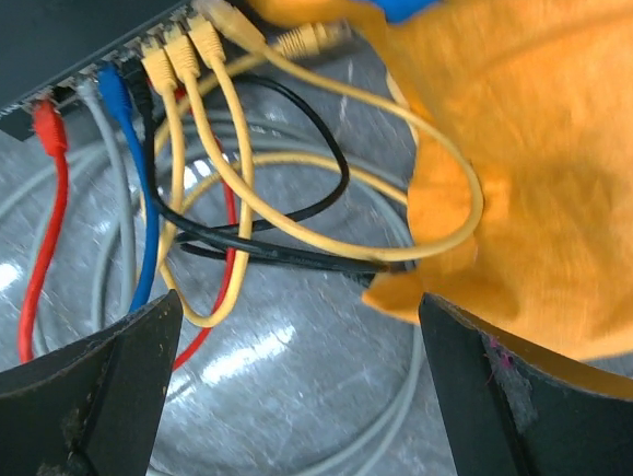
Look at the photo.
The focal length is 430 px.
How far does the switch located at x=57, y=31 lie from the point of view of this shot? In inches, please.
9.3 in.
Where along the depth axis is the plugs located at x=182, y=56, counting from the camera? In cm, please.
23.3 cm.
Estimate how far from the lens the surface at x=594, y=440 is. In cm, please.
6.2 cm.
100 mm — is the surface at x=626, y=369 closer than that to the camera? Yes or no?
No.
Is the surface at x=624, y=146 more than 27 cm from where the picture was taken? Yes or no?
No.
